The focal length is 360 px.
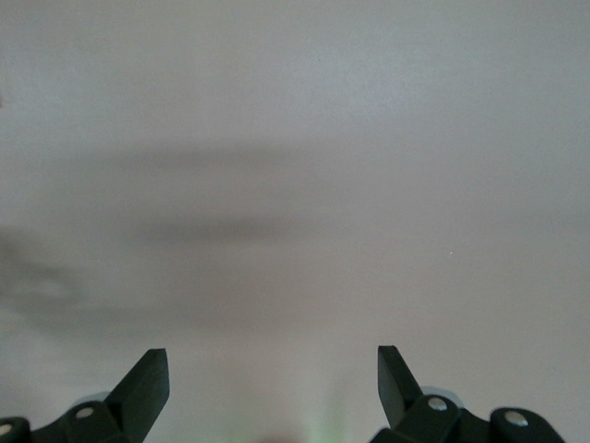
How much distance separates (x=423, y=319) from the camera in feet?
1.879

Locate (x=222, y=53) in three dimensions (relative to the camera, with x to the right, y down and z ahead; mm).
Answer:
(-97, -219, 459)

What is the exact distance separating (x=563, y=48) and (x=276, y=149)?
39.2cm

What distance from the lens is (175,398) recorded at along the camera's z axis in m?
0.626

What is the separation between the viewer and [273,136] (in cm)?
49.0

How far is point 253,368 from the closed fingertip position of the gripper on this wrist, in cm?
48.4

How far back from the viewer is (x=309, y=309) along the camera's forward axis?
57.0 centimetres

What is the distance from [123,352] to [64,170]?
31.0cm

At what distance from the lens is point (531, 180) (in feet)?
1.651

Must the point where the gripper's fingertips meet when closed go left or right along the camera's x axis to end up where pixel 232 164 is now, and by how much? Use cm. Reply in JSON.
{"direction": "left", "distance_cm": 8.0}

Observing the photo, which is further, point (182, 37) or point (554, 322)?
point (554, 322)

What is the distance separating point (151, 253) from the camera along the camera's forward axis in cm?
54.4

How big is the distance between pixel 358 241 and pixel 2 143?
525mm

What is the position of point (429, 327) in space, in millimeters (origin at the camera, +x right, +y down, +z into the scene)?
(214, 169, 577)

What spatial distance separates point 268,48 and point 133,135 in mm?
219

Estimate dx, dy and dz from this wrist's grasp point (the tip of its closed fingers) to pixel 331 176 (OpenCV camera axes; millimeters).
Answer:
(59, -125, 341)

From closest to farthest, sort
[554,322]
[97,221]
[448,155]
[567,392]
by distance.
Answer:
[448,155] → [97,221] → [554,322] → [567,392]

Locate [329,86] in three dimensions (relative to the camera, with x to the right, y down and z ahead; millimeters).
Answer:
(42, -180, 469)

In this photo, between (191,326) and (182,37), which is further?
(191,326)

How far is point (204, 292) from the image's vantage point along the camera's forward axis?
22.15 inches

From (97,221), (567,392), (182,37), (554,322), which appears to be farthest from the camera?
(567,392)

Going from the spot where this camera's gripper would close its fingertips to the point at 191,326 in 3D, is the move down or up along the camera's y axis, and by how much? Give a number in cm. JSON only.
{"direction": "down", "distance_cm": 10.9}

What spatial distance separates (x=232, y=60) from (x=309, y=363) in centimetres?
48.0

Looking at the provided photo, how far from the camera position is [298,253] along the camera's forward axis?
0.541m

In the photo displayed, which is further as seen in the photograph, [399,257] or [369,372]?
[369,372]

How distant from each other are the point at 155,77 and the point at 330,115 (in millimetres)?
238

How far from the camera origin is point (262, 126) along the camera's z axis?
1.595 ft
